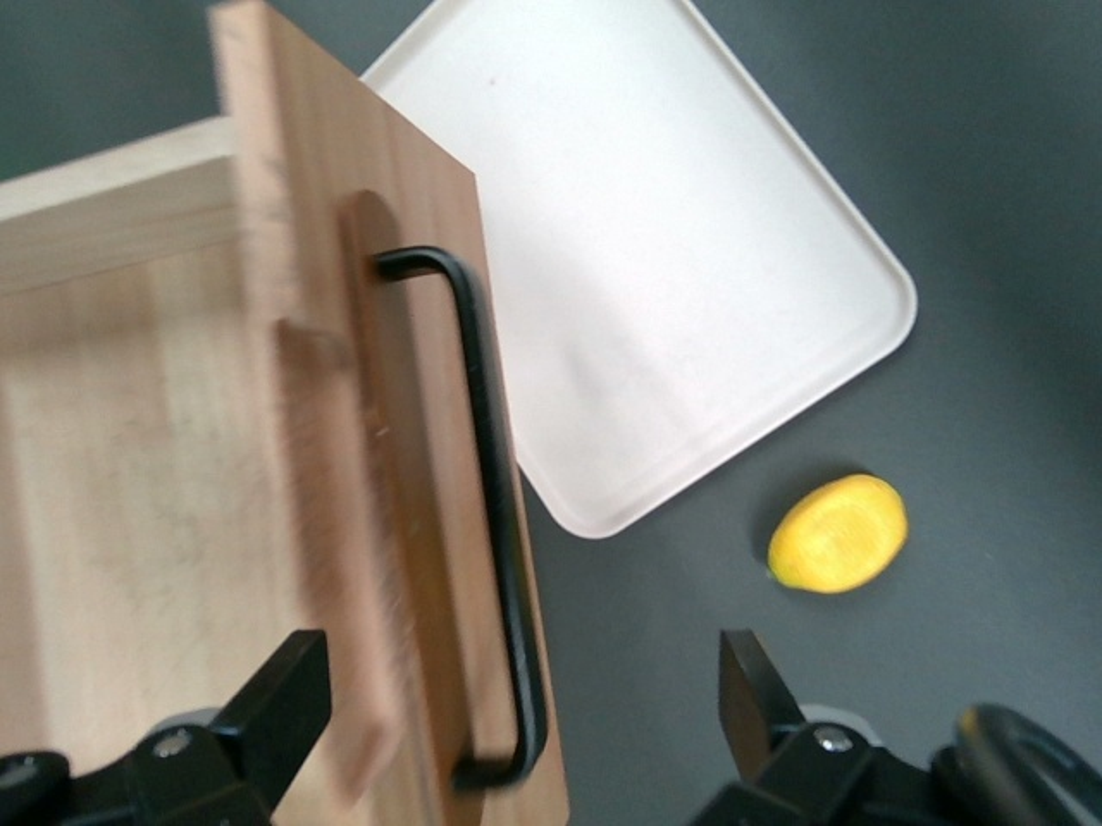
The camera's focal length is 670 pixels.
What depth would a depth sensor at the camera report for the pale tray at x=689, y=260? In centimeters, please.
43.6 cm
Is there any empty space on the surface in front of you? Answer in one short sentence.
Yes, parts of the surface are empty.
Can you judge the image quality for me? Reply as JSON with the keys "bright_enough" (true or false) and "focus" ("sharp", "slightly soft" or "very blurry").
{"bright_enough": true, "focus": "slightly soft"}
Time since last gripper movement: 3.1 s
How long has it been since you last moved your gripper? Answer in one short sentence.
It has been 3.1 seconds since I last moved my gripper.
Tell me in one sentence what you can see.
I can see an open wooden drawer with a black handle, a white tray and a yellow lemon on a dark grey surface, with my black gripper fingers at the bottom.
